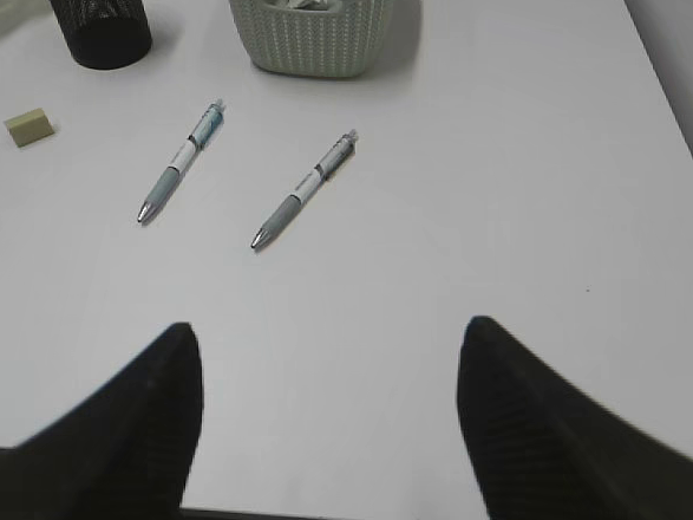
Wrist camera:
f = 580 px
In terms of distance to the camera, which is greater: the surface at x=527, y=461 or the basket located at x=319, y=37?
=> The basket located at x=319, y=37, by depth.
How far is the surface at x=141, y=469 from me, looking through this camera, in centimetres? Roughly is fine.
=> 9 centimetres, roughly.
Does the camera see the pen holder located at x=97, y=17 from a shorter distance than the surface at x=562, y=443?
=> Nope.
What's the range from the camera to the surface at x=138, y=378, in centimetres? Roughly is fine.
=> It's about 9 centimetres away.
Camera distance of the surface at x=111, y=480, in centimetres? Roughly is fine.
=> Estimated at 8 centimetres.
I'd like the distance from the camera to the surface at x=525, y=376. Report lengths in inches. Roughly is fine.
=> 4 inches or so.
